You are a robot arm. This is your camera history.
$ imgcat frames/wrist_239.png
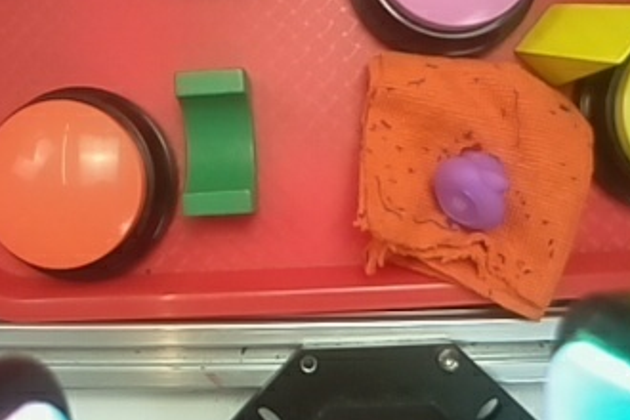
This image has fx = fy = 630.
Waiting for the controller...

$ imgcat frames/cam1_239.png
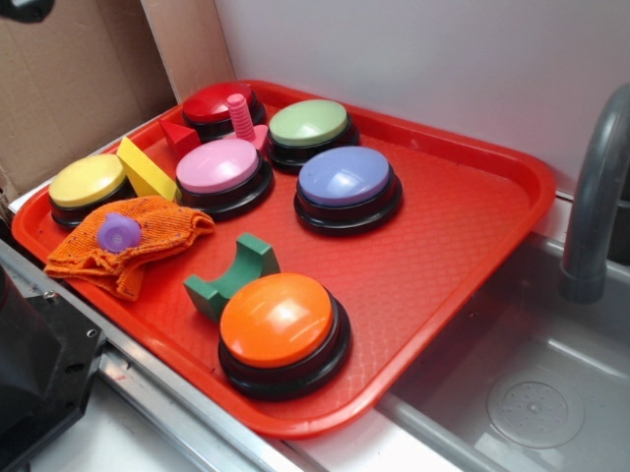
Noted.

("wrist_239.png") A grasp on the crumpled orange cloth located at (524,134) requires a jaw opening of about 10.0 cm.
